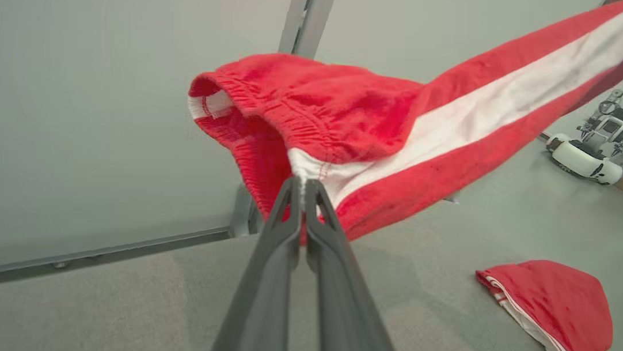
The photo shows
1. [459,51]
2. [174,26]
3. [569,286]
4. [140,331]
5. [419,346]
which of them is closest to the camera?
[140,331]

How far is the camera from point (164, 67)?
1.297ft

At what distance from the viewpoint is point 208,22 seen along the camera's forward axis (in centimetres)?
39.0

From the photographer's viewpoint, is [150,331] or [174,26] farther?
[174,26]

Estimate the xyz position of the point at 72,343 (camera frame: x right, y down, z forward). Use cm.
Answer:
(-18.3, 13.0, 19.6)

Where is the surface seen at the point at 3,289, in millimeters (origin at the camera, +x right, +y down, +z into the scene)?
(-265, 98, 211)

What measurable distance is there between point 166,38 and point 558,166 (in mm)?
3067

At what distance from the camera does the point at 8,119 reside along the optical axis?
1.077 feet

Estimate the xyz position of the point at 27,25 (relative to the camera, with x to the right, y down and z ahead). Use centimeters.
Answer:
(-32.8, -17.5, 28.5)

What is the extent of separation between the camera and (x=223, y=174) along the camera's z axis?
577 millimetres

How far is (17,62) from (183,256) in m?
0.313

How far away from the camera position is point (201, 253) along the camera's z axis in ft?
1.023

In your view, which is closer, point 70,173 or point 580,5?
point 70,173

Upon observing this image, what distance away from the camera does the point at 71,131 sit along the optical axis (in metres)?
0.379

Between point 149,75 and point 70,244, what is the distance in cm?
36.3

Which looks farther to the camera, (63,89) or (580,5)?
(580,5)

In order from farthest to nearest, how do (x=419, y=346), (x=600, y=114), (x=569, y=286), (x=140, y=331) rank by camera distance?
(x=600, y=114), (x=569, y=286), (x=419, y=346), (x=140, y=331)

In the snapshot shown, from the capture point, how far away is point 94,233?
50.1cm

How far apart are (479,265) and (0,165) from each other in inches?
29.21

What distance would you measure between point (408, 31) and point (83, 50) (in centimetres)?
57.9

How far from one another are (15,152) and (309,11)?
492 mm

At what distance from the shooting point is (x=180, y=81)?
0.419 m

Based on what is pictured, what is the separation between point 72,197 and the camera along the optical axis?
43.8 cm
